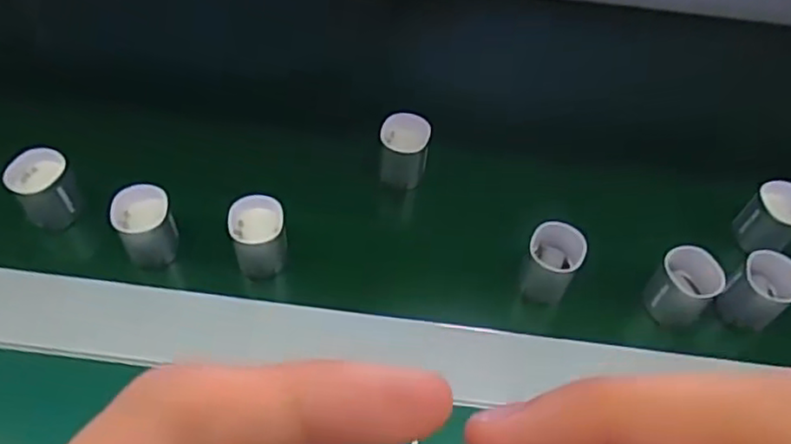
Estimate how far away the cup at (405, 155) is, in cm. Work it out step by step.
Endpoints: (405, 112), (405, 189)
Real size ~ 4.6 cm
Apparent size = 189 - 112 = 77 px
Focal length ~ 670 px
Distance from the camera = focal length * real size / apparent size = 670 * 4.6 / 77 = 40.0 cm
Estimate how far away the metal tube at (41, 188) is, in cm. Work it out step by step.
Endpoints: (18, 153), (69, 226)
Real size ~ 4.9 cm
Apparent size = sqrt((69 - 18)**2 + (226 - 153)**2) = 89 px
Distance from the camera = focal length * real size / apparent size = 670 * 4.9 / 89 = 36.9 cm
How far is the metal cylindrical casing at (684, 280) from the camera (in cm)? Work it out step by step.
Endpoints: (710, 253), (652, 318)
Real size ~ 4.6 cm
Apparent size = sqrt((710 - 652)**2 + (318 - 253)**2) = 87 px
Distance from the camera = focal length * real size / apparent size = 670 * 4.6 / 87 = 35.4 cm
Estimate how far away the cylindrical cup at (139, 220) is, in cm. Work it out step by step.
Endpoints: (143, 183), (143, 267)
Real size ~ 4.5 cm
Apparent size = 267 - 183 = 84 px
Distance from the camera = focal length * real size / apparent size = 670 * 4.5 / 84 = 35.9 cm
